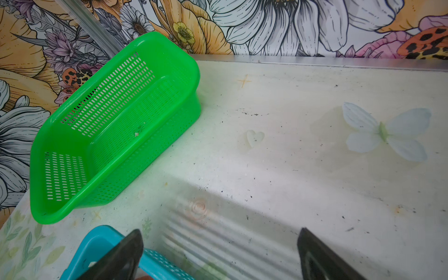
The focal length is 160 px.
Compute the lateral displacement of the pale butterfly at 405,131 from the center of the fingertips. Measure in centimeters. From here, 26.9 cm right.
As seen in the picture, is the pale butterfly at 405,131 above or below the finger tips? The pale butterfly at 405,131 appears above the finger tips in the picture.
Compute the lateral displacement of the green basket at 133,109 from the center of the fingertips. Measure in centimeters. From here, 23.8 cm left.
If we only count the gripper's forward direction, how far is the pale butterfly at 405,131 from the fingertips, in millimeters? 147 mm.
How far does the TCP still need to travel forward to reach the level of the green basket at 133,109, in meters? I'd say 0.379 m.
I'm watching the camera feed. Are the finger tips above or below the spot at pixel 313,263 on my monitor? In the image, the finger tips are above the spot at pixel 313,263.
